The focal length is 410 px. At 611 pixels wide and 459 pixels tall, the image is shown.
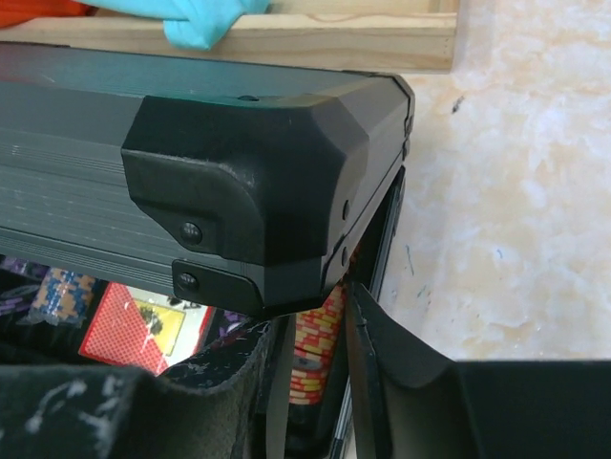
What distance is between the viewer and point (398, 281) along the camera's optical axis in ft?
1.006

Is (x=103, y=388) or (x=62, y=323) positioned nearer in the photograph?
(x=103, y=388)

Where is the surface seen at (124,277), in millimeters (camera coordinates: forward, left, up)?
(119, 50, -14)

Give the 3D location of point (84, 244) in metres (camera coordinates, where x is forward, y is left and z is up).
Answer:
(0.119, 0.062, -0.004)

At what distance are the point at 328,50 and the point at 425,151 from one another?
0.125 meters

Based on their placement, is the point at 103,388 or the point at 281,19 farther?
the point at 281,19

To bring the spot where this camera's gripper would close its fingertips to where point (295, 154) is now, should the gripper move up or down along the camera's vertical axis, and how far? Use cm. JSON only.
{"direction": "up", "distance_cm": 3.8}

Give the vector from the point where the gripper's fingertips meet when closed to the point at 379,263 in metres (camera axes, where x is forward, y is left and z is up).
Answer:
(0.117, -0.042, 0.000)

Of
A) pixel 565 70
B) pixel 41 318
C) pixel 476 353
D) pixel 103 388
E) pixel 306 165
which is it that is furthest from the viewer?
pixel 565 70

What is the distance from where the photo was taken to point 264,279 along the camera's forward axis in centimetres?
10.1

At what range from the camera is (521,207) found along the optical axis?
1.003 ft

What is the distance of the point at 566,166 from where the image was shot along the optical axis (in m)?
0.309

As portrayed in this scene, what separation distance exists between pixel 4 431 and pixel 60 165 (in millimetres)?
96

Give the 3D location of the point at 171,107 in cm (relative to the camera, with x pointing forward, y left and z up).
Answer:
(9.9, 3.1, 2.9)

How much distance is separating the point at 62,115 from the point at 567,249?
0.313 metres

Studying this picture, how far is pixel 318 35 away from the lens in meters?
0.354

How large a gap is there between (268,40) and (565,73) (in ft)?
0.853

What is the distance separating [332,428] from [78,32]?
1.398 ft

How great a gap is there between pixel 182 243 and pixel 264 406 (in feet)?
0.143

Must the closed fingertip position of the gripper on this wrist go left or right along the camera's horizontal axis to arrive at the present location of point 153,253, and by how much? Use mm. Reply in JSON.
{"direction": "left", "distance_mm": 46}

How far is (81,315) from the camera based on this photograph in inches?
12.68

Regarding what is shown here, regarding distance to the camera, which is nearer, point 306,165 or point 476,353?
point 306,165

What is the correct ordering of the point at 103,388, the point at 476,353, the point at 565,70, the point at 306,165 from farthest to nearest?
the point at 565,70
the point at 476,353
the point at 306,165
the point at 103,388

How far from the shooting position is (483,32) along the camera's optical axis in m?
0.371

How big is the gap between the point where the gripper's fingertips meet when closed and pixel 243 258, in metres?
0.055

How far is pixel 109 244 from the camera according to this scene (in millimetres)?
116

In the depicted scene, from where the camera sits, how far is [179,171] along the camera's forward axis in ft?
0.308
